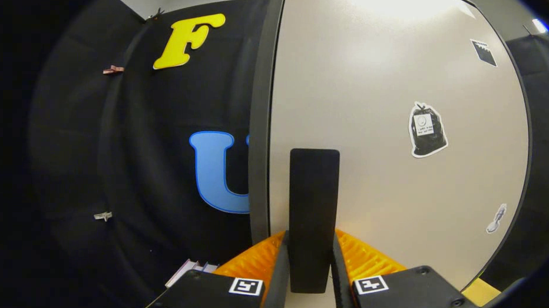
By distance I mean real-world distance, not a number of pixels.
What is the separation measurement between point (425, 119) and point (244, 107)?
1.747 feet

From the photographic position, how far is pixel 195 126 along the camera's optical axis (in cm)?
59.7

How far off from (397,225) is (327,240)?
78mm

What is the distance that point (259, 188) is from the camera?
0.472ft

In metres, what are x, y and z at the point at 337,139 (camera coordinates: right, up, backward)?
(0.046, 0.012, -0.137)

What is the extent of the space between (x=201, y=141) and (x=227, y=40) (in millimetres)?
424

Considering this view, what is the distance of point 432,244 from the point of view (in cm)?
12.9

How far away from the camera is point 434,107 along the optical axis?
0.389ft

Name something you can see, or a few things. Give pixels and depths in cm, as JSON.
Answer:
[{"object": "black cloth wall", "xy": [163, 153], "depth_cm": 60.1}, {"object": "shoe cabinet door", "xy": [393, 124], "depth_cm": 12.9}]

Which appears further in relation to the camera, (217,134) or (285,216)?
(217,134)

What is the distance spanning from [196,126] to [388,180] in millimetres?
595

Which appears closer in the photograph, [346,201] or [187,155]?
[346,201]

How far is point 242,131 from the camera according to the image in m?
0.59

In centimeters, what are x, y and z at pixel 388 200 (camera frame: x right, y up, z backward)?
(9.2, -4.6, -13.4)

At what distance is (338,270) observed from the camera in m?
0.08

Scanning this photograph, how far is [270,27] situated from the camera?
135mm

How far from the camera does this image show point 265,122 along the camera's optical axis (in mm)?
140
